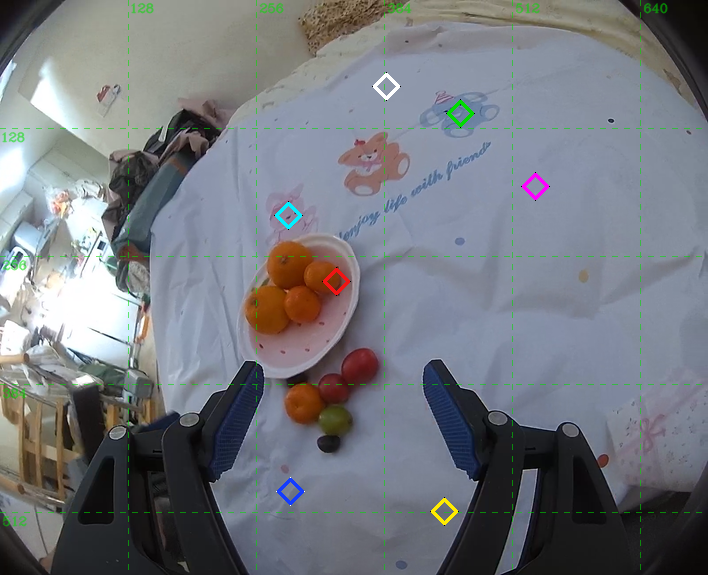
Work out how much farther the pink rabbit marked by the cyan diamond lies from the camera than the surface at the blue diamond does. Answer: 8.5 in
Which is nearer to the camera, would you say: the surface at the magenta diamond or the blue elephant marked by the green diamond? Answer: the surface at the magenta diamond
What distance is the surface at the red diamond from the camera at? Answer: 12.6 in
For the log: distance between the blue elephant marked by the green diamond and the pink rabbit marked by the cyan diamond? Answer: 12.9 in
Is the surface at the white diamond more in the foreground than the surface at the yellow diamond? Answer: no
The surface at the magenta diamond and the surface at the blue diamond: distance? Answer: 16.2 in
